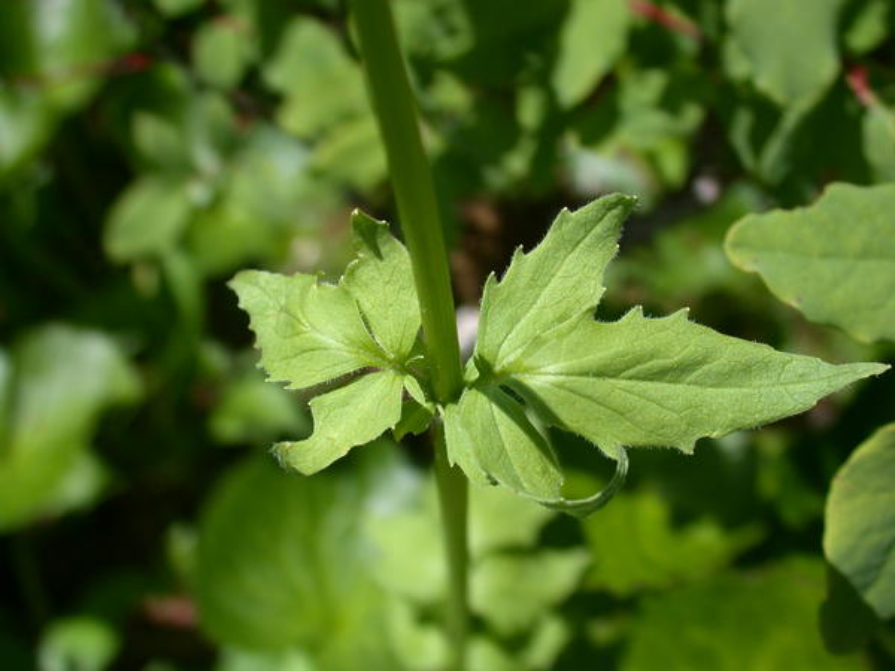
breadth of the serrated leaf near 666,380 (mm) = 20
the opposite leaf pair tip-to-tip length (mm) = 95
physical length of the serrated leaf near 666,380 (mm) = 58
